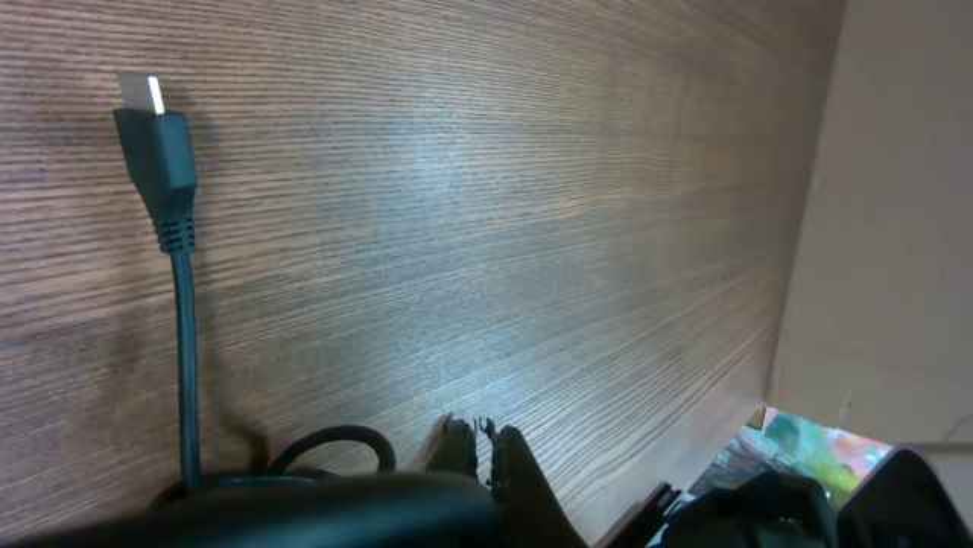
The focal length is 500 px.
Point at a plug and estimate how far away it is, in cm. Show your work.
Pixel: (154, 130)
Edges: (138, 73), (185, 251)
Apparent size = √((185 - 138)² + (251 - 73)²) = 184 px
Real size ≈ 5.1 cm
Distance = focal length · real size / apparent size = 500 · 5.1 / 184 = 13.9 cm
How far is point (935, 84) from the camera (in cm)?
61.9
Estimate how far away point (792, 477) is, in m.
0.13
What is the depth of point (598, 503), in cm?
45.0
